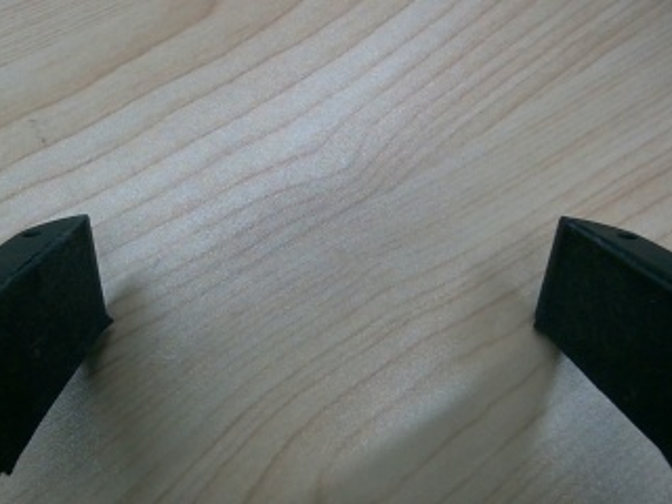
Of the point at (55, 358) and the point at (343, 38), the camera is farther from the point at (343, 38).
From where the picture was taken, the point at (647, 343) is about 0.07 meters away.
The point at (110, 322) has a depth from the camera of 0.09 meters.
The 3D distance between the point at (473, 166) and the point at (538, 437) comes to 0.06 meters.
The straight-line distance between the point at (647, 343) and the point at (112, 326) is 0.10 meters.
